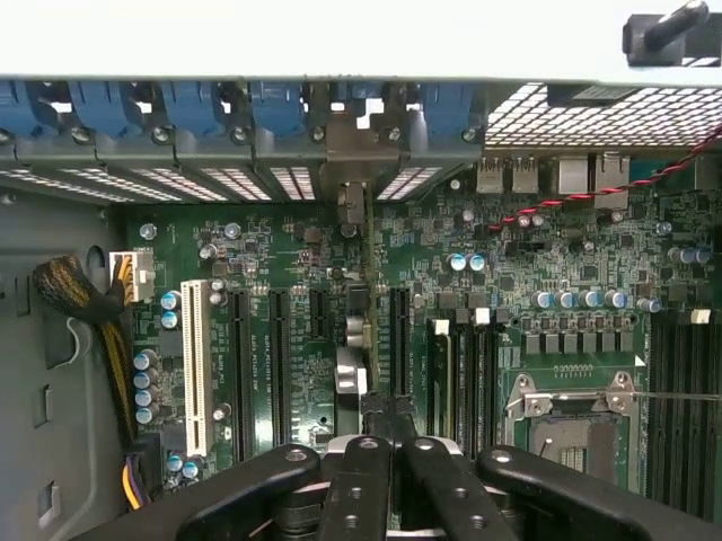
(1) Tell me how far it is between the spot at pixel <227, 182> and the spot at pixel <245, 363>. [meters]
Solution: Approximately 0.103 metres
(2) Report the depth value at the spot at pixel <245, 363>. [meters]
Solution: Approximately 0.223 metres
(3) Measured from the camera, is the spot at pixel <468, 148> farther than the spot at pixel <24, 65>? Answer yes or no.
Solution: Yes
